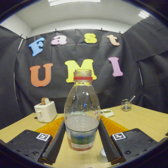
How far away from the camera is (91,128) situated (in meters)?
0.09

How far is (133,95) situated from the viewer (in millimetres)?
851

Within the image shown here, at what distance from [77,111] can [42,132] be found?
62 millimetres

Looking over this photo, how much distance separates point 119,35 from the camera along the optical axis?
99.0cm

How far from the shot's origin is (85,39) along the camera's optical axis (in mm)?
904

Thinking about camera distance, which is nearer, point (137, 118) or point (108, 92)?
point (137, 118)

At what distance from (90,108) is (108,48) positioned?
3.484ft

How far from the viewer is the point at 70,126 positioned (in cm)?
9.3

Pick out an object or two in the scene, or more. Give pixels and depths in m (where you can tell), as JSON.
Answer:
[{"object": "bottle", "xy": [82, 112], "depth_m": 0.096}, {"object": "toaster", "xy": [45, 111], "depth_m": 0.466}, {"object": "table", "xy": [146, 121]}, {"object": "orange ribbed mat", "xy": [51, 127], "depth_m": 0.090}, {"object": "wire holder", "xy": [126, 105]}]

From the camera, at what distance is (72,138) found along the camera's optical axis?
0.09 metres

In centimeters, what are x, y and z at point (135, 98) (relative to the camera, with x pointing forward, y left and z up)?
(85.0, -70.9, -21.4)

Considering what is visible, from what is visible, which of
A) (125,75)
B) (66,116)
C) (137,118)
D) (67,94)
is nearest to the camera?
(66,116)

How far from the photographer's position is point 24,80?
0.74m

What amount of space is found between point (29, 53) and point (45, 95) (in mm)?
726

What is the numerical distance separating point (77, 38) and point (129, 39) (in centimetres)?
87.7

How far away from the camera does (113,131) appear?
7.7 centimetres

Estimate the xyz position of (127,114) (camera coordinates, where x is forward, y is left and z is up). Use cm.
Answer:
(47.9, -34.2, -26.1)

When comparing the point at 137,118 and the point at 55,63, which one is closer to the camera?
the point at 137,118
